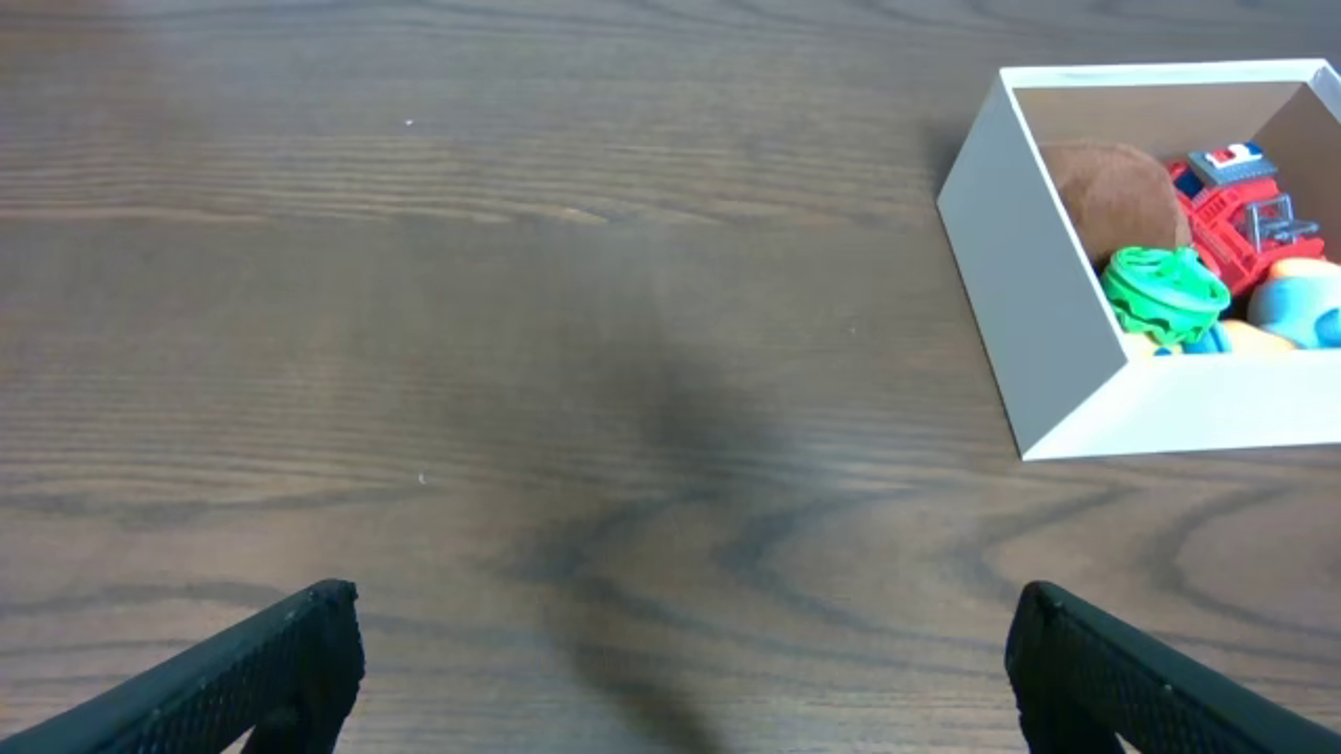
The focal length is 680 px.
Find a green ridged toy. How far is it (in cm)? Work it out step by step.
Location: (1166, 294)
Edge pixels: (1119, 250), (1204, 334)
Size in pixels = √((1204 - 1119)² + (334 - 250)²) = 120 px
Real size ≈ 5.3 cm
Distance = focal length × real size / size in pixels = 680 × 5.3 / 120 = 30.0 cm
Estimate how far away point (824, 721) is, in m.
0.300
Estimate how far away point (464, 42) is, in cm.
52.7
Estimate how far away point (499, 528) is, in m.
0.340
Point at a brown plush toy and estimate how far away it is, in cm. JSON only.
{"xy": [1115, 187], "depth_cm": 34.0}
